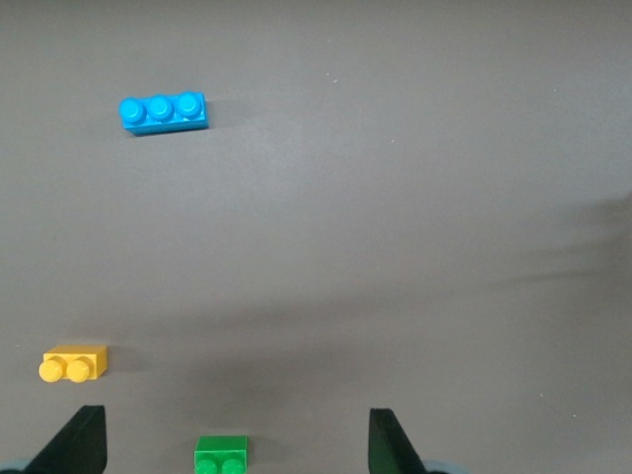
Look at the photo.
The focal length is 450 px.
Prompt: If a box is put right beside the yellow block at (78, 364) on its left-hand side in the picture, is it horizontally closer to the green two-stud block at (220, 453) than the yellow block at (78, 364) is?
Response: No.

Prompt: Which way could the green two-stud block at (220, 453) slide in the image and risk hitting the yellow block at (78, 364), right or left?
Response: Left.

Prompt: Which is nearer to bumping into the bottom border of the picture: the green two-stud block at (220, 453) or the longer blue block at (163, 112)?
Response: The green two-stud block.

